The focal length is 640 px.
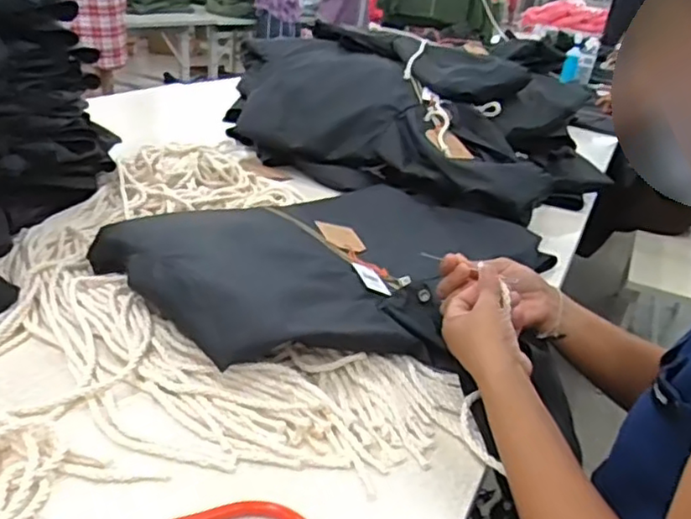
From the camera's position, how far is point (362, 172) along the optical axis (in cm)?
115.1

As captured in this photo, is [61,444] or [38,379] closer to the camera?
[61,444]

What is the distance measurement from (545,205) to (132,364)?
2.894 feet

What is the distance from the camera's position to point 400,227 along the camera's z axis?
103.0 cm

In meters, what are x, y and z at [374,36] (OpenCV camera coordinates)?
(0.062, -0.474, 1.353)

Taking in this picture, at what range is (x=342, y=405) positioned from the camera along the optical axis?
58.7 centimetres

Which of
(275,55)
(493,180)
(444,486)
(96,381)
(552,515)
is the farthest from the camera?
(275,55)

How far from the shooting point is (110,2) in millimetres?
2587

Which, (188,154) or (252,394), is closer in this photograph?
(252,394)

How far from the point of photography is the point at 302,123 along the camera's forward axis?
3.846ft

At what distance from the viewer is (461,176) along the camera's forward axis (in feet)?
3.310

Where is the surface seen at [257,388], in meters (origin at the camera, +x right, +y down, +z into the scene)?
(-0.080, 0.118, 0.583)

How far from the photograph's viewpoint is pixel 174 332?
25.30 inches

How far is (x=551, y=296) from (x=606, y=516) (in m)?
0.256

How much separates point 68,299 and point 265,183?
1.465ft

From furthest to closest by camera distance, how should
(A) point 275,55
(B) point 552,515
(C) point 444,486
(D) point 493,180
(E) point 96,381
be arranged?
(A) point 275,55
(D) point 493,180
(E) point 96,381
(C) point 444,486
(B) point 552,515

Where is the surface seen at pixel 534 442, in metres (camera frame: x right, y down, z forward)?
(0.145, 0.140, 0.488)

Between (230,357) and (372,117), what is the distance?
27.64 inches

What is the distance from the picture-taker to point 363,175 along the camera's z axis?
113.3 centimetres

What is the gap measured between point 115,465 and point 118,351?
0.143 m

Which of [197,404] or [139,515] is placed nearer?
[139,515]

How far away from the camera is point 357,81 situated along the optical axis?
47.24 inches

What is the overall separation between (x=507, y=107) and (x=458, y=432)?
0.778m
